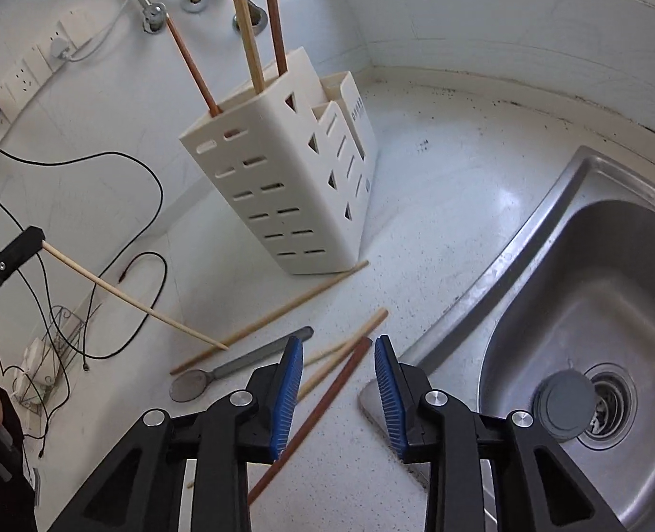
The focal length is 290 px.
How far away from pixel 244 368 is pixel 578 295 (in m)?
0.403

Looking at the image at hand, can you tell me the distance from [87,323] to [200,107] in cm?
49.5

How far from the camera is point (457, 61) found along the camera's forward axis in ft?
1.235

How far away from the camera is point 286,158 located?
175 millimetres

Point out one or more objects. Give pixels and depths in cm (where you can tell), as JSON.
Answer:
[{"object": "pale chopstick", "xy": [133, 301]}, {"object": "sink", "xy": [625, 277]}, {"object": "counter", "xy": [434, 201], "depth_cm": 27.6}]

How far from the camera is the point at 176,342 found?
303 mm

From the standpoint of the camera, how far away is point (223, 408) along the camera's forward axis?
0.069m

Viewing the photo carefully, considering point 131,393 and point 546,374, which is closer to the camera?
point 546,374

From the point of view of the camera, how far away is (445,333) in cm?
18.8

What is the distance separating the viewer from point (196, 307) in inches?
12.81

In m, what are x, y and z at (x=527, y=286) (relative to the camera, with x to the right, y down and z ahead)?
(0.162, 0.016, 0.198)

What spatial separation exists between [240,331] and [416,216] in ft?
0.669

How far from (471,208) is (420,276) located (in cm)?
9.1

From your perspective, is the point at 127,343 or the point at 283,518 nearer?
the point at 283,518

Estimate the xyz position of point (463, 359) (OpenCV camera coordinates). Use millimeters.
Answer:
(96, 66, 184)

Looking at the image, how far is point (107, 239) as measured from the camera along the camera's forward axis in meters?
0.449

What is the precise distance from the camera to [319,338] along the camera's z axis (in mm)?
235

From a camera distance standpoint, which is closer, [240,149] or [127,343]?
[240,149]
